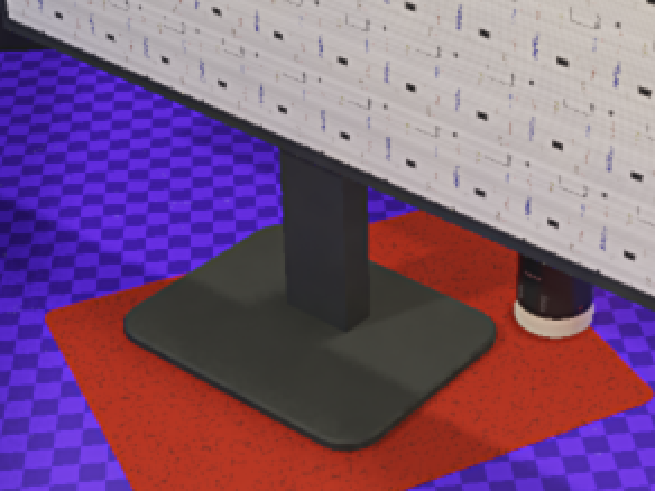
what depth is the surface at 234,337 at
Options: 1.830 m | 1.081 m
1.081 m

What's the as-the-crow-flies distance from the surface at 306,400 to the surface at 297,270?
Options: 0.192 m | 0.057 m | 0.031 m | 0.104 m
0.104 m

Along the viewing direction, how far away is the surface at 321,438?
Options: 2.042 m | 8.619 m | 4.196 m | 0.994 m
0.994 m

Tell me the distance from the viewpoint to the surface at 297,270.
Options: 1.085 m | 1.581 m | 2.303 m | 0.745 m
1.085 m

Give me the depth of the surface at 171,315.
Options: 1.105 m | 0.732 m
1.105 m

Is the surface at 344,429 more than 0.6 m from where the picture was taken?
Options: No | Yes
Yes

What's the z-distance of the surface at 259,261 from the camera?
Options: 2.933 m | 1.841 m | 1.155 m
1.155 m

